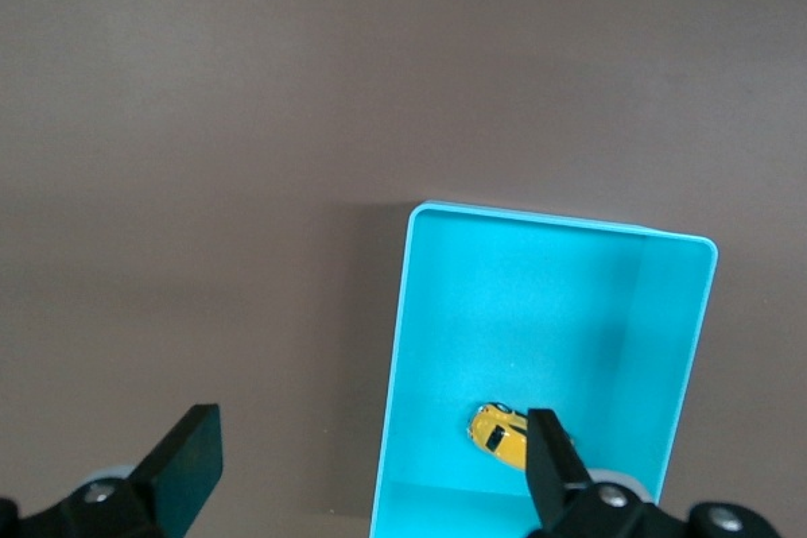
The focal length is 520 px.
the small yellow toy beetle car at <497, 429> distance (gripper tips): 0.374 m
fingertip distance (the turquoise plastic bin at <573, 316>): 0.389 m
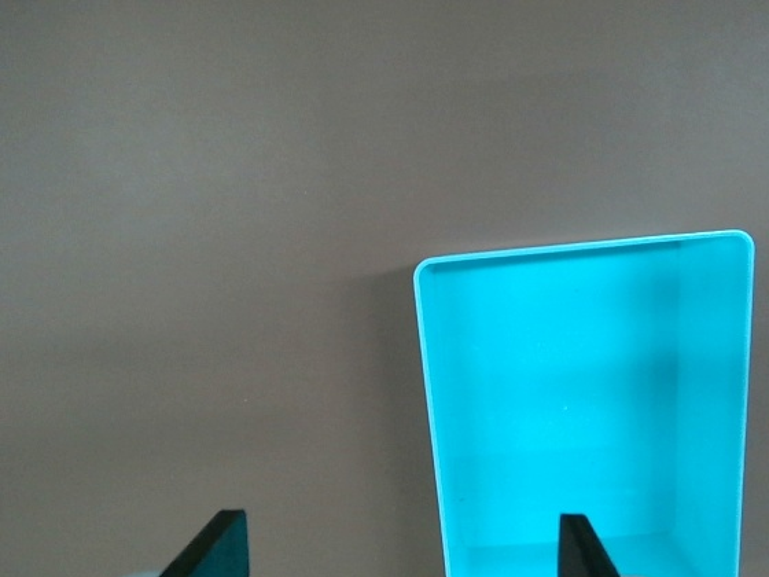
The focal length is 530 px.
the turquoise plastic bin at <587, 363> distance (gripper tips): 0.363 m
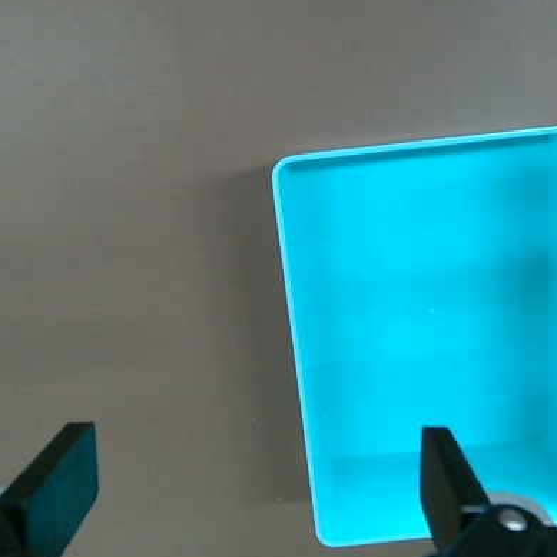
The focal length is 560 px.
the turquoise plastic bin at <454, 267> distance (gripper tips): 0.365 m
